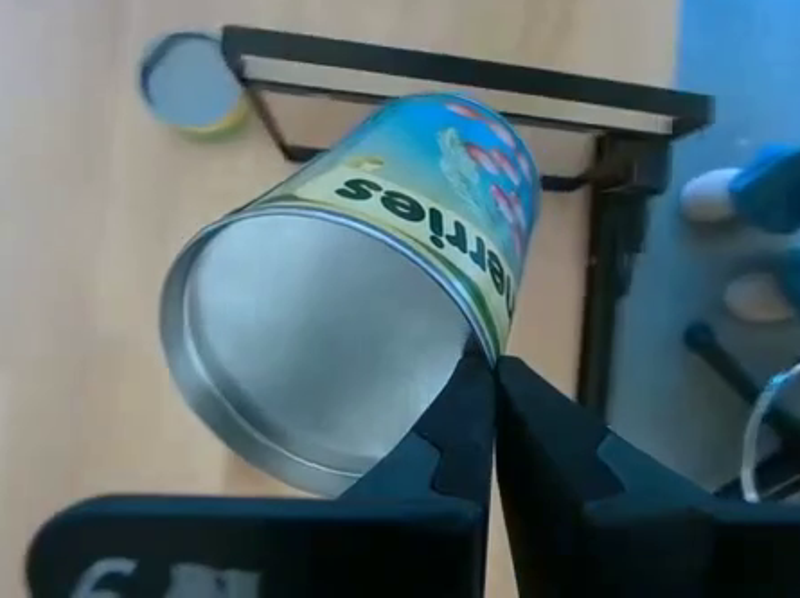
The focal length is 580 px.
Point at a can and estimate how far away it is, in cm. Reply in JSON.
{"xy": [338, 286], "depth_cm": 11.6}
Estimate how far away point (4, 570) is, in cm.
36.9
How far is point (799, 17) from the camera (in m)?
1.284
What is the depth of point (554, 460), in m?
0.067
